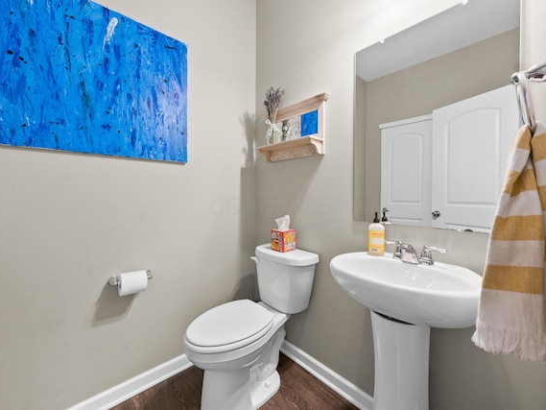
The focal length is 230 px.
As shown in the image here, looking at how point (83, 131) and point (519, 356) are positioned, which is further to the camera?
point (83, 131)

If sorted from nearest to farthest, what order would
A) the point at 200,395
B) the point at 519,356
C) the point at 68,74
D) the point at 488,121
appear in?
1. the point at 519,356
2. the point at 488,121
3. the point at 68,74
4. the point at 200,395

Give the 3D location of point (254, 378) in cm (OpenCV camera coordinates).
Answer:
(-10, 97, 130)

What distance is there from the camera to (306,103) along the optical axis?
1440 millimetres

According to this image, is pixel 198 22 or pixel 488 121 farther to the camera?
pixel 198 22

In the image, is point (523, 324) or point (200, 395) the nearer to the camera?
point (523, 324)

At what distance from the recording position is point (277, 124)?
1.60 m

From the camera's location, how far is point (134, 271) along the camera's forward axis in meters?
1.29

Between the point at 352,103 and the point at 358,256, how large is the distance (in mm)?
802

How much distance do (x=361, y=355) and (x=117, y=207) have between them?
1.51 m

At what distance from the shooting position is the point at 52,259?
1.07 metres

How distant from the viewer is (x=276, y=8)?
1653 millimetres

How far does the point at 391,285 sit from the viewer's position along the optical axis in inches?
29.6

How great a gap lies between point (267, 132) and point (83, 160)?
1052 mm

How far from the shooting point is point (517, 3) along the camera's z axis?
0.84 m

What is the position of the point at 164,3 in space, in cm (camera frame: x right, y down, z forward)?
(-64, -119, 136)

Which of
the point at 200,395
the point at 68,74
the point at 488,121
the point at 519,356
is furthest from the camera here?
the point at 200,395

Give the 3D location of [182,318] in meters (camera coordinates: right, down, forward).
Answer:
(-0.58, 0.72, 1.48)

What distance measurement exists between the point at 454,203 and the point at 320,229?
26.1 inches

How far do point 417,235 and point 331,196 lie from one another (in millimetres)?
474

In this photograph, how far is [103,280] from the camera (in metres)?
1.20

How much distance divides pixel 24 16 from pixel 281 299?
1.82 meters

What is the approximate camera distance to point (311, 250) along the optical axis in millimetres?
1460
